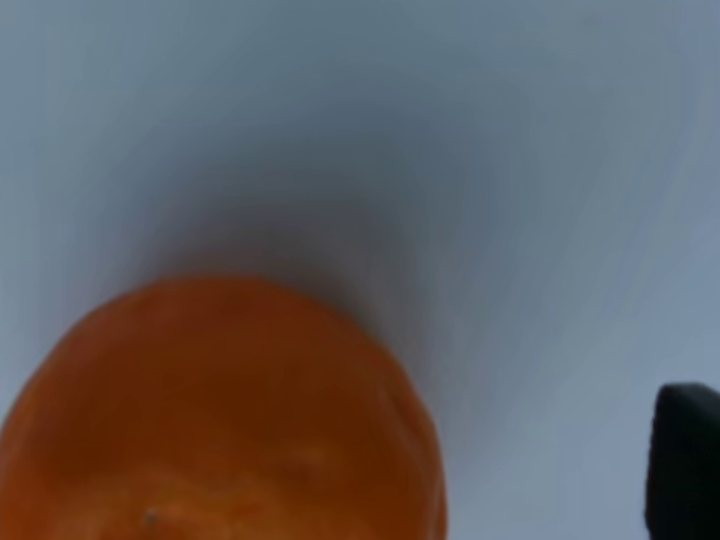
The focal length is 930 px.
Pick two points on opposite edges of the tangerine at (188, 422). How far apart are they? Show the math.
Actual size ≈ 6.9 cm
Endpoints: (5, 422), (432, 422)
Size in pixels = 432 - 5 = 427 px
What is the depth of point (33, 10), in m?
0.164
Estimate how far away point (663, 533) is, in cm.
11.7
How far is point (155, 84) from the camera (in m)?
0.166
